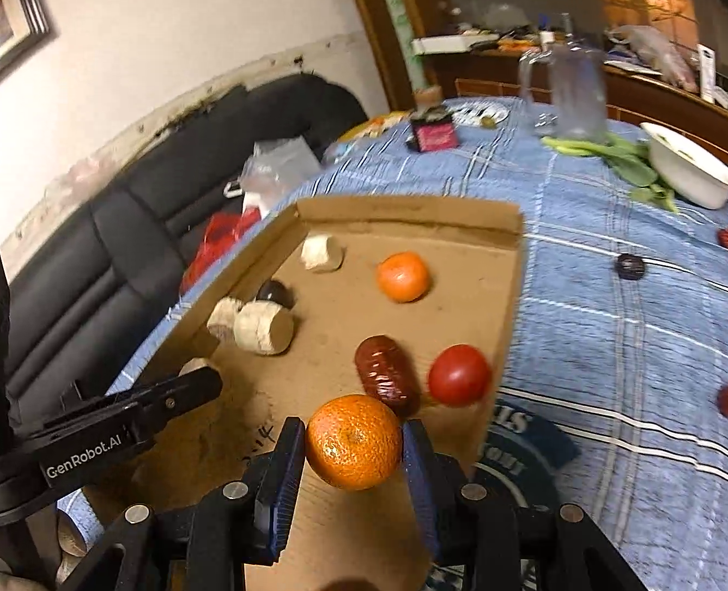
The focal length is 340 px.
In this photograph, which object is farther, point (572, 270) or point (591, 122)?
point (591, 122)

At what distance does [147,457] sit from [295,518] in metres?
0.127

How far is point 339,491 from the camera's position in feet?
0.465

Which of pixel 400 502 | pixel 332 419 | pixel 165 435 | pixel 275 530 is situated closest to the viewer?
pixel 275 530

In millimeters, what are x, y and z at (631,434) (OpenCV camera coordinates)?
(141, 65, 121)

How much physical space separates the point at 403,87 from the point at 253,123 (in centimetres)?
71.3

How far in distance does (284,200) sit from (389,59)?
123.1 centimetres

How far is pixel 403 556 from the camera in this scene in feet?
0.370

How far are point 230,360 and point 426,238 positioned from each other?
17.8cm

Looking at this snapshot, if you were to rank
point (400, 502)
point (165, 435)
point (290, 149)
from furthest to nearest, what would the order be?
point (290, 149)
point (165, 435)
point (400, 502)

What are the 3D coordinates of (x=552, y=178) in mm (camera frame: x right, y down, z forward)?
(198, -129, 300)

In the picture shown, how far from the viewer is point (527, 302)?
20.1cm

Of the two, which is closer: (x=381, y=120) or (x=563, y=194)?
(x=563, y=194)

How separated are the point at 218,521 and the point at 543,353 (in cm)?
17.8

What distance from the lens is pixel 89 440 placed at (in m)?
0.074

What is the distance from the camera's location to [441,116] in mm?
363

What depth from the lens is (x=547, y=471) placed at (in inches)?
4.91

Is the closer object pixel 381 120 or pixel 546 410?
pixel 546 410

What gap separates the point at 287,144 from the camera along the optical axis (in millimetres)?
778

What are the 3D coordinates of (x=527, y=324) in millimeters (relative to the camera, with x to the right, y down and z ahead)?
(101, 15, 189)

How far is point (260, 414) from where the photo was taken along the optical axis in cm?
18.4

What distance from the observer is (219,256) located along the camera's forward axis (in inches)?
25.41

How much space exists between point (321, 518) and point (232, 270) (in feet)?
0.646
